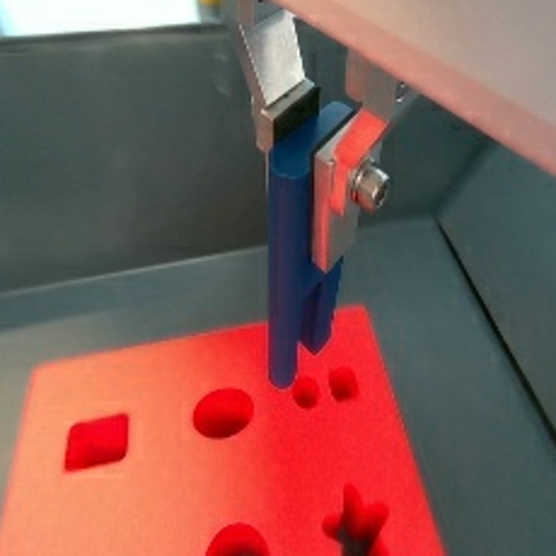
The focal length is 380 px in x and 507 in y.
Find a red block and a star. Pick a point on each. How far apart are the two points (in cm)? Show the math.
Red block: pixel (139, 472), depth ≈ 21.4 cm
Star: pixel (358, 528), depth ≈ 22.8 cm
Offset in the image plane ≈ 13.2 cm
Depth offset = 22.8 - 21.4 = 1.4 cm
Straight-line distance = √(offset in the image plane² + depth offset²) = √(13.2² + 1.4²) = 13.3 cm
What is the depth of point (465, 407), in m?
0.30
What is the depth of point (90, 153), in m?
0.30
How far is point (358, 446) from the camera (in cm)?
22.7
